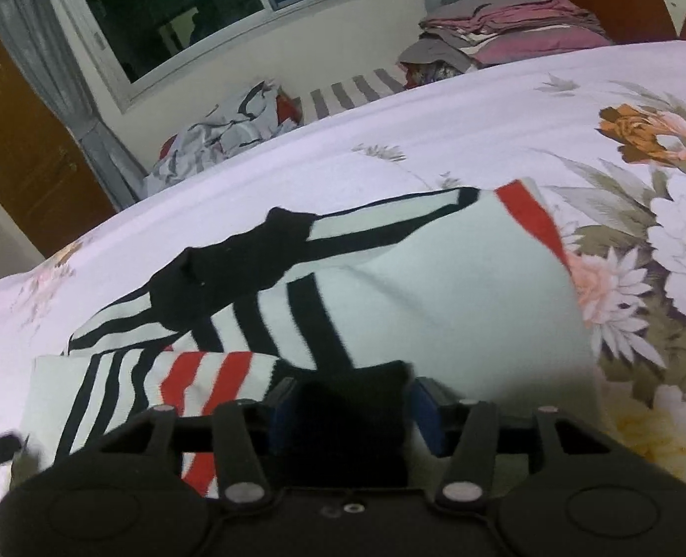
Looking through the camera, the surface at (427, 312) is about 17.6 centimeters away.
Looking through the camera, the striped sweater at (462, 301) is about 17.2 centimeters away.
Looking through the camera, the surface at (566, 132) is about 26.2 centimeters away.
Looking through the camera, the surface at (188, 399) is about 18.9 centimeters away.
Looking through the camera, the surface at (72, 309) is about 36.6 centimeters away.
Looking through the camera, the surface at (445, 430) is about 9.1 centimeters away.
